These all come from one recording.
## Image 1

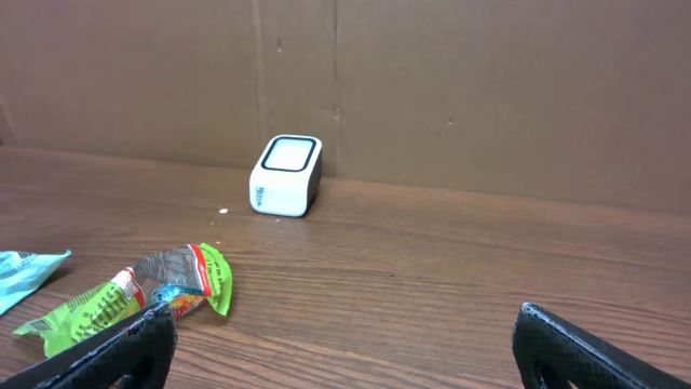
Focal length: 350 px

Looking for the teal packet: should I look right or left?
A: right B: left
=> B
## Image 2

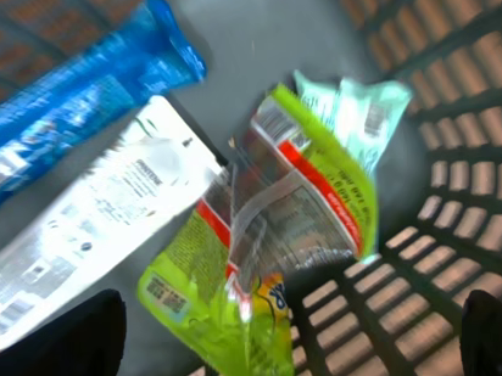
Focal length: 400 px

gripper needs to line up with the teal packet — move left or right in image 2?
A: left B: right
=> B
